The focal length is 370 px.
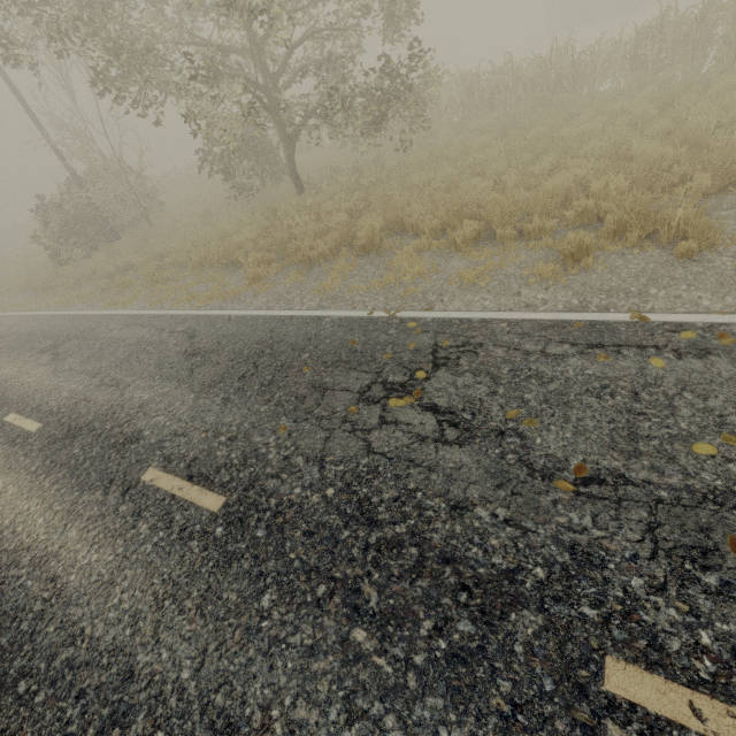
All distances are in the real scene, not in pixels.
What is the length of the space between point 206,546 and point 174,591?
428 mm

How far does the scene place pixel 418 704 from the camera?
231 centimetres

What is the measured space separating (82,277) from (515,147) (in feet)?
55.5

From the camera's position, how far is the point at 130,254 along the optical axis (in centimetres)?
1379

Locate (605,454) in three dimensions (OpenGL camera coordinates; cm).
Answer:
(201, -74, -312)

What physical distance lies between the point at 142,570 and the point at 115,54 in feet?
39.0

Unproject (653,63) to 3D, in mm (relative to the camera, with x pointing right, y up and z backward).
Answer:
(8530, 9079, -10984)

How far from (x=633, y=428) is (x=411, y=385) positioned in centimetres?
222

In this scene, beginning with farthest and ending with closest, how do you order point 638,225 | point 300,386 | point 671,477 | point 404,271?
point 404,271
point 638,225
point 300,386
point 671,477

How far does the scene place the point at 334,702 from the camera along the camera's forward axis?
2451 millimetres

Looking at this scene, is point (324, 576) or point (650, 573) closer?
point (650, 573)

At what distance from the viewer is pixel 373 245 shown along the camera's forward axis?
331 inches

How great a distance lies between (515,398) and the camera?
386 cm

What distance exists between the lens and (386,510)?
11.0 feet

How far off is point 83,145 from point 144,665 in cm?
1967

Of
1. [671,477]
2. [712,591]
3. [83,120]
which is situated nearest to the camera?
[712,591]

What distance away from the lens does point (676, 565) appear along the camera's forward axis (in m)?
2.42

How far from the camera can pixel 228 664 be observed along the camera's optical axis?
2.82m

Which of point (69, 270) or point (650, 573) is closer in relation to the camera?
point (650, 573)

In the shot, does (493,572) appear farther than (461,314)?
No

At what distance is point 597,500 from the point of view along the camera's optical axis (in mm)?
2863

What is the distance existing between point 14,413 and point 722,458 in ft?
35.1
